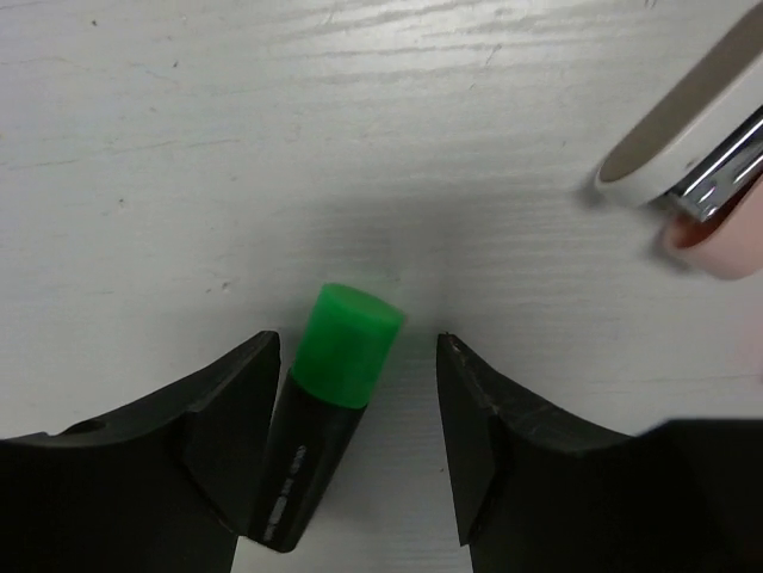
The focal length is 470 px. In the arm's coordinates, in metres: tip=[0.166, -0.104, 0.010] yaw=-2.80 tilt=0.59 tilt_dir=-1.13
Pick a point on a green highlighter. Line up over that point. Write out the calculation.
Green highlighter: at (332, 400)
Spot straight below the gripper: (355, 343)
Offset right in the picture: about -0.007 m
Offset up in the picture: about -0.014 m
Picture right, in the arm's axes = (cos(yaw), sin(yaw)) = (cos(-2.80), sin(-2.80)) = (-0.942, -0.335)
Picture up, in the arm's axes = (-sin(yaw), cos(yaw)) = (0.335, -0.942)
Move = offset right * picture right + offset up * picture up = -0.007 * (-0.942, -0.335) + (-0.014) * (0.335, -0.942) = (0.002, 0.016) m
New position = tip + move = (0.166, -0.104) + (0.002, 0.016) = (0.168, -0.088) m
Length of the move = sqrt(0.002^2 + 0.016^2) = 0.016 m
Lined up before moving (within 0.02 m)? 0.016 < 0.02, so yes
